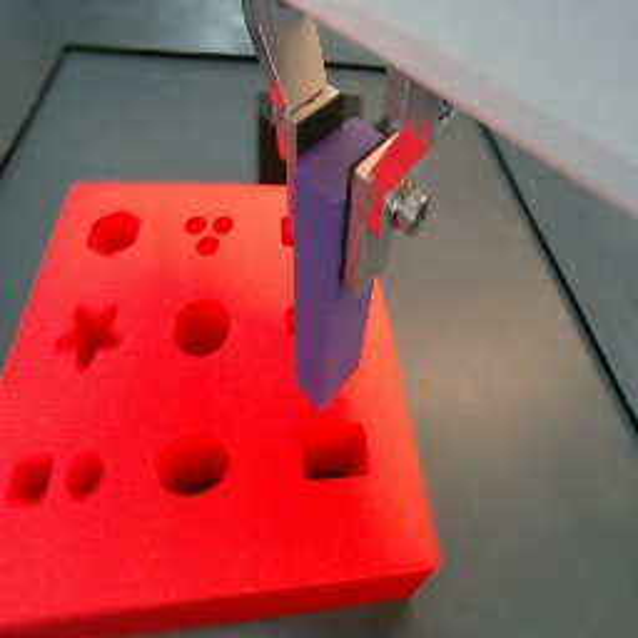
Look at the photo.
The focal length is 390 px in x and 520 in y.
[request] Please tell me the depth of the point at (347, 367) as seen from the camera. Tell me briefly.
[reply] Close to 7.4 inches.
[request] I'd like to know the distance between the point at (347, 367) and the point at (130, 128). Tell me briefly.
[reply] Around 14.6 inches.
[request] Compute the depth of the point at (43, 601) in camera coordinates. Tell me briefly.
[reply] Roughly 6.5 inches from the viewpoint.
[request] how about the point at (73, 474), is it farther than 15 inches from the camera
[reply] no
[request] Quick check: how far is the point at (609, 235) from the point at (73, 474)? Tell me briefly.
[reply] Close to 17.4 inches.
